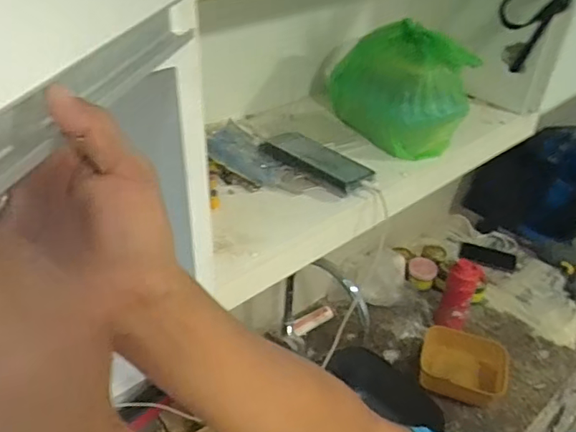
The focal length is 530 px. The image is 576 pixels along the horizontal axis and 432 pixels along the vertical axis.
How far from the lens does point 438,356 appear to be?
1306 millimetres

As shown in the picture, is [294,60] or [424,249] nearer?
[294,60]

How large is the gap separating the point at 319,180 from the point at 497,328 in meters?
0.970

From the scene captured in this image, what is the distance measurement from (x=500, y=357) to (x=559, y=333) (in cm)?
23.9

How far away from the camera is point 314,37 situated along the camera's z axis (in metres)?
0.973

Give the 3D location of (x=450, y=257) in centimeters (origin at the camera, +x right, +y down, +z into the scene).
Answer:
(50.5, 13.1, 165.3)

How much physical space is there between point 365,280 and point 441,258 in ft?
0.856

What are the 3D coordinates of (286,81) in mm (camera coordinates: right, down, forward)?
(-2, -248, 972)

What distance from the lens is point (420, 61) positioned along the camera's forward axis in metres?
0.803

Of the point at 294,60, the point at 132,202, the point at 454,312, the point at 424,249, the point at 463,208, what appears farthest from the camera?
the point at 463,208

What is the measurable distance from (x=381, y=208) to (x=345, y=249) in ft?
2.618

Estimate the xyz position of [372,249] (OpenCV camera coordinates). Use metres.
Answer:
(0.256, 0.101, 1.611)

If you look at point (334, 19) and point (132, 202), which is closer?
point (132, 202)

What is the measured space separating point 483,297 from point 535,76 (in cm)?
76.2

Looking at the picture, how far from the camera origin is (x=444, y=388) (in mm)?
1280

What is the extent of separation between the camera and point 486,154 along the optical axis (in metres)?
1.067

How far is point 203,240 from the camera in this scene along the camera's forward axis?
564 millimetres

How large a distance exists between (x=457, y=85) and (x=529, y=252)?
3.307 feet

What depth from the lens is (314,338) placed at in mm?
1355

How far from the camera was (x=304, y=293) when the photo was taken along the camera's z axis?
4.811ft

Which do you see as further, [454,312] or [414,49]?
[454,312]

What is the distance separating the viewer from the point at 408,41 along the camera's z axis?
0.817 metres

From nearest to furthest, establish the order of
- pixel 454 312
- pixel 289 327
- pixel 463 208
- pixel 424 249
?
1. pixel 289 327
2. pixel 454 312
3. pixel 424 249
4. pixel 463 208
